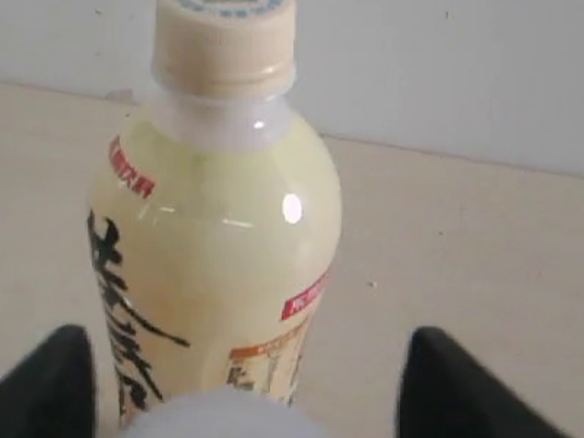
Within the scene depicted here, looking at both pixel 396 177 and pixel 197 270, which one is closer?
pixel 197 270

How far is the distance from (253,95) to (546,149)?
1.251ft

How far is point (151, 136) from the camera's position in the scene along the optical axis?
158 millimetres

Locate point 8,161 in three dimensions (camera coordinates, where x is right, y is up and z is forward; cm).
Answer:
(-17.8, 3.6, 44.4)

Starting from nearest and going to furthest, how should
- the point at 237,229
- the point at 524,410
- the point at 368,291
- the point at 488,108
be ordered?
the point at 524,410 → the point at 237,229 → the point at 368,291 → the point at 488,108

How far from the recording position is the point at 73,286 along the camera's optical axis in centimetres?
36.7

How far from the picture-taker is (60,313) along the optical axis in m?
0.353

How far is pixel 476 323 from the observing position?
14.85 inches

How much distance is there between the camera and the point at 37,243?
389mm

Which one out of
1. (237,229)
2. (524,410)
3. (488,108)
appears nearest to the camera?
(524,410)

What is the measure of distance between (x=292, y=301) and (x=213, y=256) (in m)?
0.025

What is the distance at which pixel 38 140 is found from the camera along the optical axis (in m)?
0.464

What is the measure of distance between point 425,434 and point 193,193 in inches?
2.83

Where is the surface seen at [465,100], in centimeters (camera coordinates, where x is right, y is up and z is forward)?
(11.2, 7.7, 47.1)

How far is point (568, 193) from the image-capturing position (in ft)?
1.567

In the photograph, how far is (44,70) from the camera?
0.509 m

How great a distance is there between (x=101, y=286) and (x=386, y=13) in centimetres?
31.7

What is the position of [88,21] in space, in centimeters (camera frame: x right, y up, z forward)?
(-13.8, 13.4, 47.9)

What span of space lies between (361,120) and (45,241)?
224 mm

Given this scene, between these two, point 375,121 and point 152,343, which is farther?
point 375,121

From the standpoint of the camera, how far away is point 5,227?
396mm

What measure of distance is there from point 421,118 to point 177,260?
0.355m

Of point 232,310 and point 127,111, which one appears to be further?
point 127,111
